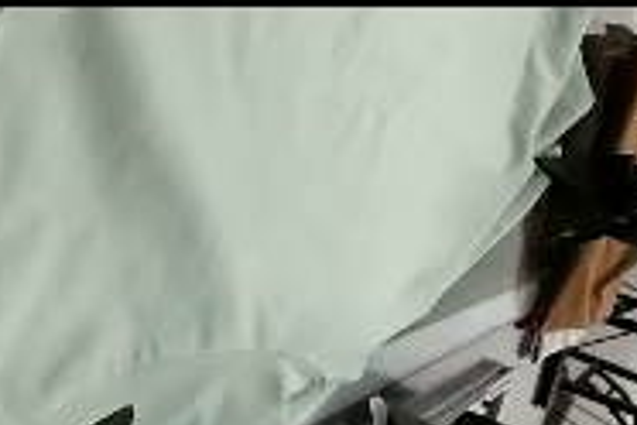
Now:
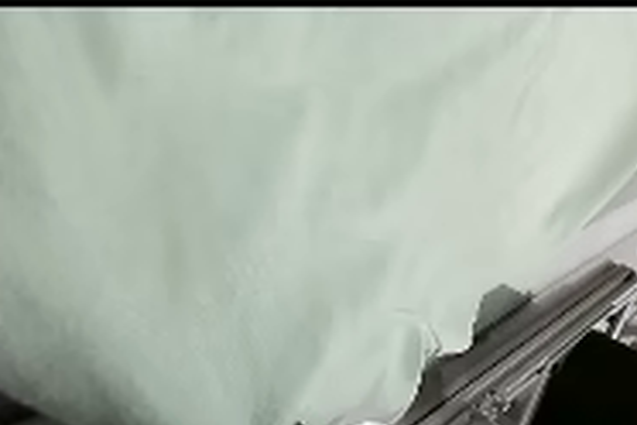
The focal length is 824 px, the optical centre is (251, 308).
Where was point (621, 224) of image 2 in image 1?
[482, 319]
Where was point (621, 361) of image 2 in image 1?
out of view
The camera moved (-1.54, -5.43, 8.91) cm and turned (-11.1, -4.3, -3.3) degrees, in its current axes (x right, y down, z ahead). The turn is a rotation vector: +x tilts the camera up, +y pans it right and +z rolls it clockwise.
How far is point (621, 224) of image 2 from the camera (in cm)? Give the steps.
Match in image 1: (482, 319)
Lens distortion: small
With the camera's turn undone = (482, 319) rotated by (11.1, 4.3, 3.3) degrees = (558, 172)
Parallax in x = 558 − 621 = -63 px
Pixels from centre = 558 − 251 = 307 px
Depth = (focal length × move right − pixels from centre × move ahead) ÷ parallax = (824 × (-1.54) − 307 × 8.91) ÷ (-63) = (-1268.96 − 2735.37) ÷ (-63) = -4004.33 ÷ (-63) = 63.6 cm
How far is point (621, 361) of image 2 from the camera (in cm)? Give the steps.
Match in image 1: out of view, so can't triangulate
Depth by eye ≈ 61.3 cm
